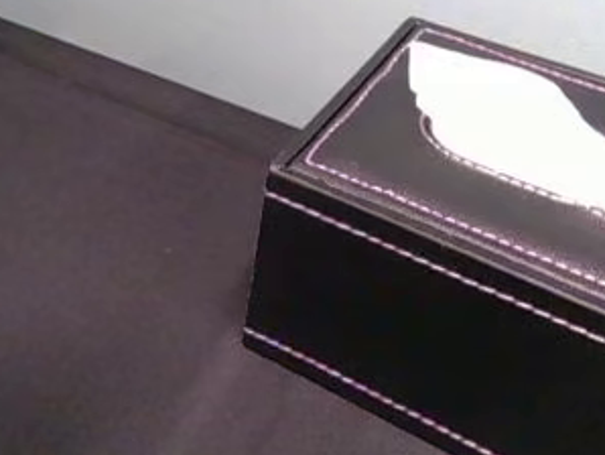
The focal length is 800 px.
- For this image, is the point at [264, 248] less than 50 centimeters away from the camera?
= yes
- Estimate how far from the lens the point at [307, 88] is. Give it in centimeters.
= 74.2
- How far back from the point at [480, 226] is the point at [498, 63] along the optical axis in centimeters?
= 4.3
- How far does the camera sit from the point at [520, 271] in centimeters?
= 24.7
